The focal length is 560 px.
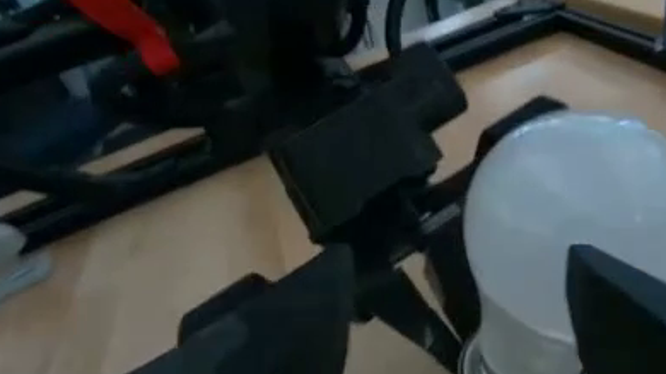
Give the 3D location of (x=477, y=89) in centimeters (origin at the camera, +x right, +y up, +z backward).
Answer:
(14.2, 9.5, -52.7)

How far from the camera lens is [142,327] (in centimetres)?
40.5

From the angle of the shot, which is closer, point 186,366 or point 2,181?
point 186,366

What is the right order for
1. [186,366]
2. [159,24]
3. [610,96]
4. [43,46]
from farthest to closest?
[43,46] → [610,96] → [159,24] → [186,366]

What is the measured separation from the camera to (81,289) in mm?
480

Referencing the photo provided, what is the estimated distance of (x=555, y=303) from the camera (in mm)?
133

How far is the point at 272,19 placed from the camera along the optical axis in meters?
0.194

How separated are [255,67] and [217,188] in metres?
0.338

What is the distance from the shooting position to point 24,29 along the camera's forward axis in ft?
2.927

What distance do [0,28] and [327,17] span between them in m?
0.869

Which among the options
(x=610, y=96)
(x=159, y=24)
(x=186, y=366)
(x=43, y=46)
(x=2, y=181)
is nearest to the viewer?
(x=186, y=366)

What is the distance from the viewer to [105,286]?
47.1cm

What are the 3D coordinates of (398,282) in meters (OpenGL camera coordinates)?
(0.028, -0.039, -0.229)

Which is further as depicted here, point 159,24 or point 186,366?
point 159,24

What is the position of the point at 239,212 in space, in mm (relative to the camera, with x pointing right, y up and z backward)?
(-77, -21, -490)

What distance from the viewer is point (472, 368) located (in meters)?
0.193

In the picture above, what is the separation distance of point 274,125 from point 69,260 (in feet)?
1.195

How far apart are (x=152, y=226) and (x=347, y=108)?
0.381 metres

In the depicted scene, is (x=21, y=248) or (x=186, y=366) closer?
(x=186, y=366)

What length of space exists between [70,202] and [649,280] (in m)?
0.579

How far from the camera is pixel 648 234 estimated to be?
0.118m

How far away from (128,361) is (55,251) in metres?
0.224

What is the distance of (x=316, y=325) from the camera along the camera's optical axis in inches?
3.19
